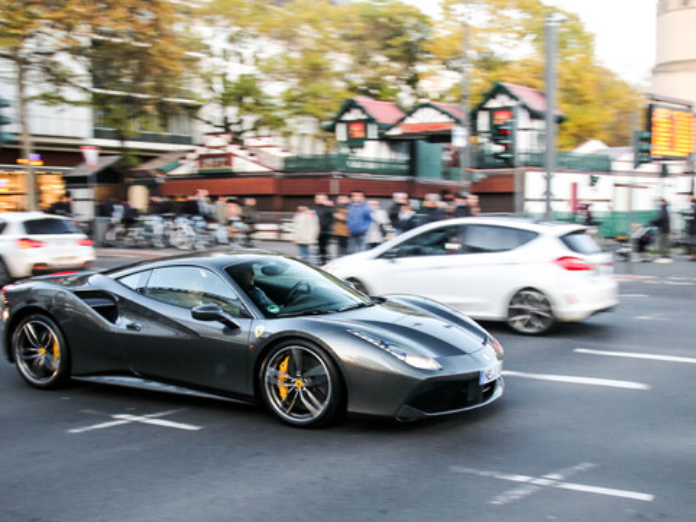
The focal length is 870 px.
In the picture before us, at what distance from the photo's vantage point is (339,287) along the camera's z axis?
7.40m

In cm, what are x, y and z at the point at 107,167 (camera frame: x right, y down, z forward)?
(-1322, -518, 4860)

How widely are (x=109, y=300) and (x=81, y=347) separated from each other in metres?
0.48

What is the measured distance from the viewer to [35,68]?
31063 millimetres

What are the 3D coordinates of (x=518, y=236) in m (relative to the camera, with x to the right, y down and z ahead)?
(2.18, -0.31, 10.96)

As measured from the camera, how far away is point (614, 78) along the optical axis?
2199 inches

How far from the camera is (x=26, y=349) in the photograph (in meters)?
7.91

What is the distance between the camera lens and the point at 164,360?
6.87 m

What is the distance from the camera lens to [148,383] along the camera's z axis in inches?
275

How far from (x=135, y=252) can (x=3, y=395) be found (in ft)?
69.5

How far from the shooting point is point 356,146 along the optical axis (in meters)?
45.1

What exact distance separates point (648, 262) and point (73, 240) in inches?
590

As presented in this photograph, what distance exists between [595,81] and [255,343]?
153 feet

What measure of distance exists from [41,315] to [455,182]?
3359cm

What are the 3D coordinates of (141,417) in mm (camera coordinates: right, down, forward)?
(-1608, 1218, 6807)

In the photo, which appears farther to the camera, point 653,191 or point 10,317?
point 653,191

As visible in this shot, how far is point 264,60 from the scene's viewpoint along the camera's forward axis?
4382cm

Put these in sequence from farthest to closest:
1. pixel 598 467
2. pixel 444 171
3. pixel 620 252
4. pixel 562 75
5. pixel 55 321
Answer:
pixel 562 75
pixel 444 171
pixel 620 252
pixel 55 321
pixel 598 467

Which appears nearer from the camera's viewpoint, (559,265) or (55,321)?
(55,321)

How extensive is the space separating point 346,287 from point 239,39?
38893 millimetres

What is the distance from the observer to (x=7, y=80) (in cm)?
2917

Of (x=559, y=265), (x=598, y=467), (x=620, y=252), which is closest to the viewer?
(x=598, y=467)

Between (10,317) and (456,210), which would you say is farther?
(456,210)
